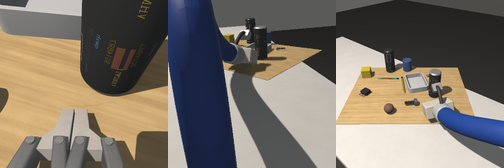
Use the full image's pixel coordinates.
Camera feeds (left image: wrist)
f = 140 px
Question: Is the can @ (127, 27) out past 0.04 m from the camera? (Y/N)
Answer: Y

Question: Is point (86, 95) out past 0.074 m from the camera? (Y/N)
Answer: Y

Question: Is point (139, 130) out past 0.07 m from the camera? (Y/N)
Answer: Y

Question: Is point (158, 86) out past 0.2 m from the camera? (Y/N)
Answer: N

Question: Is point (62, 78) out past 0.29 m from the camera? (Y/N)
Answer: N

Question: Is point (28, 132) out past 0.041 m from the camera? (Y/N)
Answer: Y

